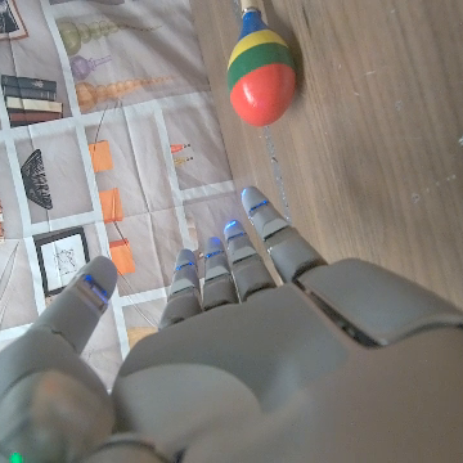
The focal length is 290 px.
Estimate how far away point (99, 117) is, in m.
0.576
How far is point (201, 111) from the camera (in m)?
0.588
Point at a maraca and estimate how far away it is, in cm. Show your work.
Position in the image: (260, 75)
Edges: (228, 63), (293, 63)
Span in the image = 293 - 228 = 65 px
Actual span ≈ 5.1 cm
Distance from the camera = focal length · actual span / span in the image = 290 · 5.1 / 65 = 22.8 cm
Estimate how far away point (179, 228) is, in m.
0.577
